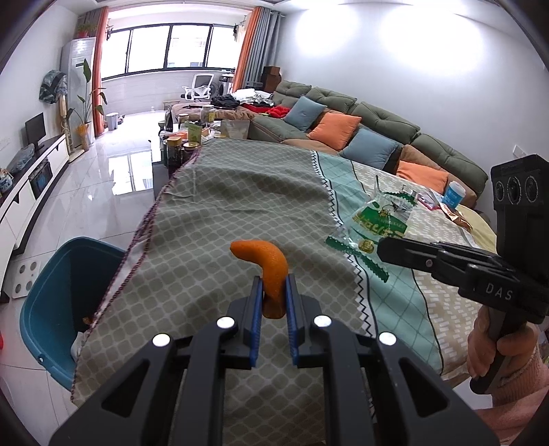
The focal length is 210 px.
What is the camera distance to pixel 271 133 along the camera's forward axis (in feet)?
6.090

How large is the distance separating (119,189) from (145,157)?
2.053ft

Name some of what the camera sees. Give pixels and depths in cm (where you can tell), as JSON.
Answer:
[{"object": "hanging patterned tablecloth", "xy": [240, 185], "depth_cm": 26.7}, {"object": "blue plastic bin", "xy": [48, 295]}]

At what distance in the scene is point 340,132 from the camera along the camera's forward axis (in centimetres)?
169.5

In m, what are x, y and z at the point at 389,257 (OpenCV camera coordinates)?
(0.083, 0.021, 0.136)

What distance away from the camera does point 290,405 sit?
10.4 centimetres

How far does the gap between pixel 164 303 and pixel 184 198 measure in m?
0.133

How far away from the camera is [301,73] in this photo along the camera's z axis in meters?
2.494

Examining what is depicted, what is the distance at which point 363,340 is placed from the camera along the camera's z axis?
72 millimetres

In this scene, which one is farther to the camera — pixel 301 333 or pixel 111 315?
pixel 111 315

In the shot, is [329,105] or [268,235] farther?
[329,105]

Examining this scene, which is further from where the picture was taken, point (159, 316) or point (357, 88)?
point (357, 88)

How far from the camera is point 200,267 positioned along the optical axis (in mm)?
164

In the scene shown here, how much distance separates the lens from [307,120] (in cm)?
197.7

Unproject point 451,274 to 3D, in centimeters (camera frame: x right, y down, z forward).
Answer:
(10.9, 2.9, 9.5)

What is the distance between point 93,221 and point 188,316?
152.5 centimetres

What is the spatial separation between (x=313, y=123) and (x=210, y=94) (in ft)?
8.623

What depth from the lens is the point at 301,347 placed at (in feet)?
0.232
